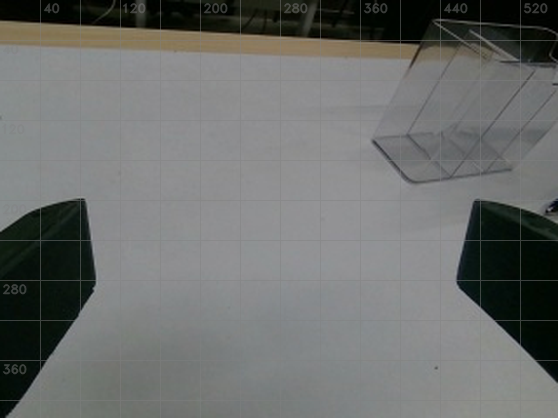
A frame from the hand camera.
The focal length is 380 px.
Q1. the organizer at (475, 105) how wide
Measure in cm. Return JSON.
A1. {"estimate_cm": 16.3}

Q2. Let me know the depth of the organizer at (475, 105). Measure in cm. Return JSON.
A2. {"estimate_cm": 26.1}

